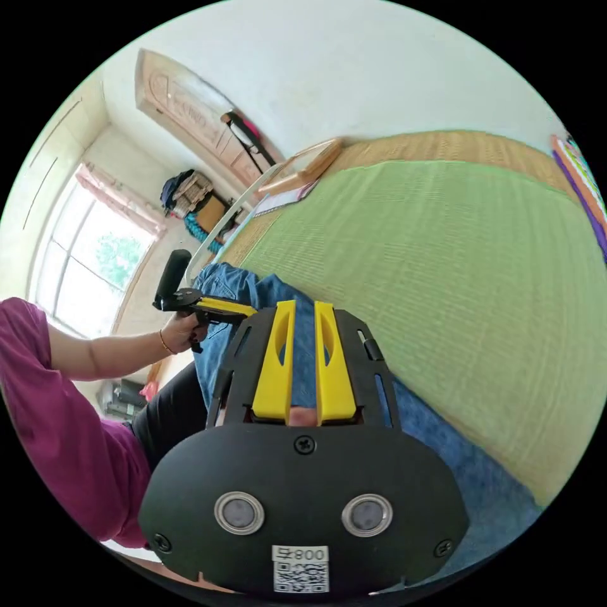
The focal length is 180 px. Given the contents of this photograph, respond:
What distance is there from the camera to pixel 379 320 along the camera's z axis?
0.746 ft

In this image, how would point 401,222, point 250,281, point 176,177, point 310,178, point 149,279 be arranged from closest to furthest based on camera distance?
point 401,222
point 250,281
point 310,178
point 176,177
point 149,279

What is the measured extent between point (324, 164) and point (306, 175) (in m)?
0.107

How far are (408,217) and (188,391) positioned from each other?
645mm

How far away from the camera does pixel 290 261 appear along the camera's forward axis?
412mm

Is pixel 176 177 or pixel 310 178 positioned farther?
pixel 176 177

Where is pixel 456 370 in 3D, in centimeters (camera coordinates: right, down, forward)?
(16.6, 6.8, 14.6)

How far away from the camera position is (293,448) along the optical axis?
1.71 inches

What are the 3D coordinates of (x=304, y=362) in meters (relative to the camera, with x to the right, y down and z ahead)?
(-0.003, 0.078, 0.251)

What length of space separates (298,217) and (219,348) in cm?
42.8

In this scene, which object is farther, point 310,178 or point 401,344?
point 310,178

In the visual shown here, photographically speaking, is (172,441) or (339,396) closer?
(339,396)

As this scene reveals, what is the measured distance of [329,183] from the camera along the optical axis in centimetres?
49.7

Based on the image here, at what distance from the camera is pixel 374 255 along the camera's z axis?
11.04 inches

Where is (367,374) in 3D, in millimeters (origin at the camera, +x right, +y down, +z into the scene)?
(27, 29, 72)

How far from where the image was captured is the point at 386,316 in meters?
0.224

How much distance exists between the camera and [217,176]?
141.0 cm

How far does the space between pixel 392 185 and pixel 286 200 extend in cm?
40.5

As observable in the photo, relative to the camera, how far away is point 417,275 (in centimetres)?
22.1

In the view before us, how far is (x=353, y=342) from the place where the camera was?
8.7 cm

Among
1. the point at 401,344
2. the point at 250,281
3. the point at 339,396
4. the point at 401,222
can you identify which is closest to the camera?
the point at 339,396

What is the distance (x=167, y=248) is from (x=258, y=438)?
3.064 m

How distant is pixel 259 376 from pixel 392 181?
0.484 meters
